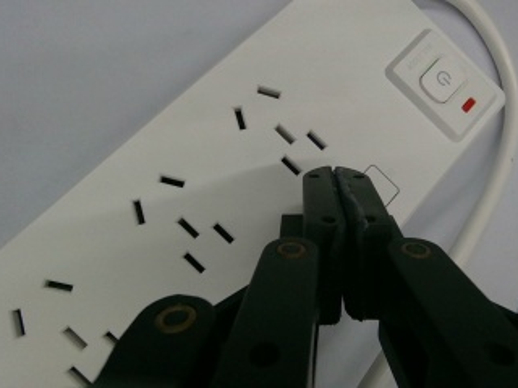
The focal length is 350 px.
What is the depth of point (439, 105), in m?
0.13
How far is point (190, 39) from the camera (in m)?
0.14
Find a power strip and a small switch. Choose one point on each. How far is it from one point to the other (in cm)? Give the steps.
Power strip: pixel (348, 89), depth ≈ 12.8 cm
Small switch: pixel (444, 78), depth ≈ 13.2 cm
Gap across the image ≈ 3.7 cm
Depth gap = 13.2 − 12.8 = 0.4 cm
Distance = √(gap across the image² + depth gap²) = √(3.7² + 0.4²) = 3.7 cm
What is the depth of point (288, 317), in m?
0.06
